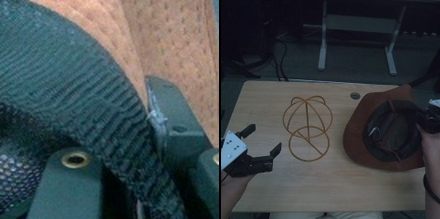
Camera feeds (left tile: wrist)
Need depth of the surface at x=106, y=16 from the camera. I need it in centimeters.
About 9.8 centimeters.
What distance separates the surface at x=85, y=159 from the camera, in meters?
The surface at x=85, y=159 sits about 0.078 meters away.
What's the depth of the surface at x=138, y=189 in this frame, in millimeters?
It's 71 millimeters away.
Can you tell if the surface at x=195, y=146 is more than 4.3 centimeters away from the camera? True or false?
True
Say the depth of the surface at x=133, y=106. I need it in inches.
I'd estimate 3.1 inches.
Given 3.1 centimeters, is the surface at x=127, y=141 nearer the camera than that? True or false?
False
